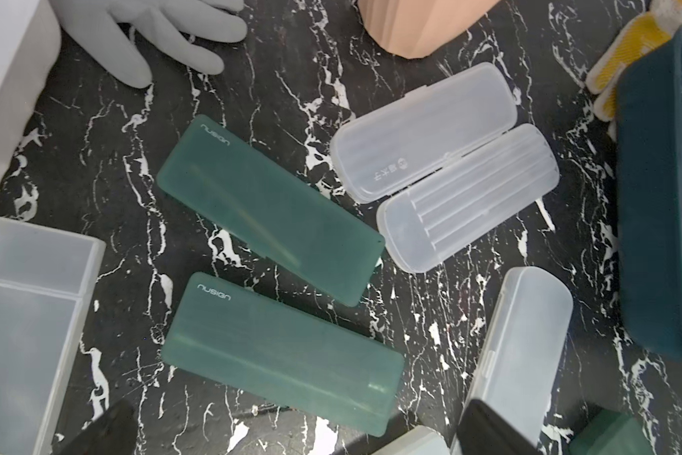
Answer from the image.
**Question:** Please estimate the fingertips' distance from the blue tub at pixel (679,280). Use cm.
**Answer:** 41.4cm

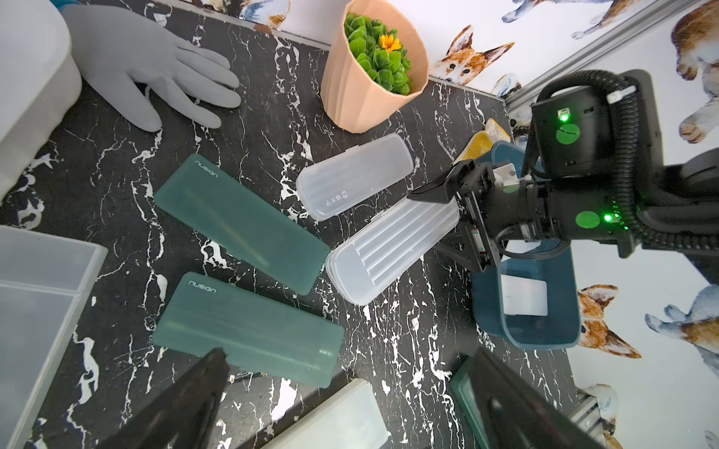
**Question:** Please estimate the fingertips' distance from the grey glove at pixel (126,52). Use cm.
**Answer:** 37.4cm

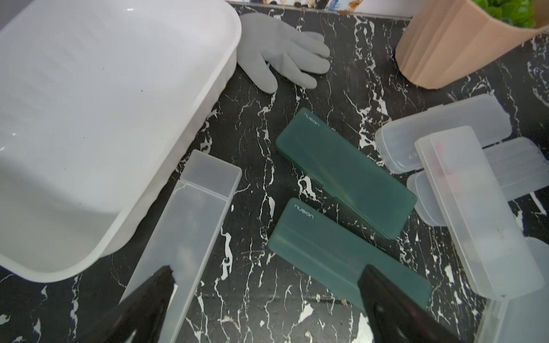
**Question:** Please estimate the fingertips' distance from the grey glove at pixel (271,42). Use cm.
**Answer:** 31.3cm

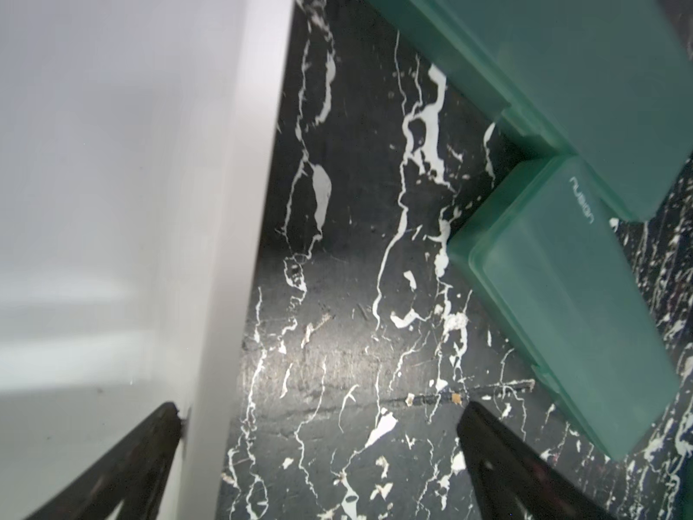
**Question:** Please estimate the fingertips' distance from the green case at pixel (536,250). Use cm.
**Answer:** 11.8cm

